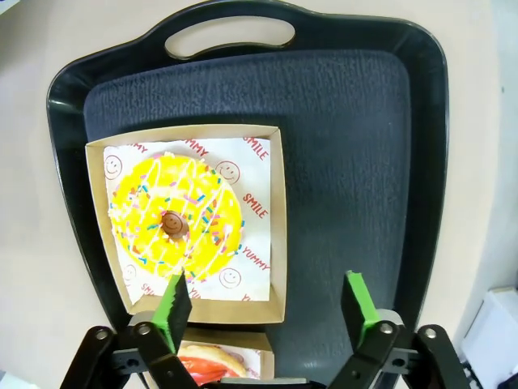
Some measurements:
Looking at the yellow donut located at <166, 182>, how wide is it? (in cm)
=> 8.8
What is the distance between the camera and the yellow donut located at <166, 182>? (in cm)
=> 17.8
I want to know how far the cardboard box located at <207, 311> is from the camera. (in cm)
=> 21.9
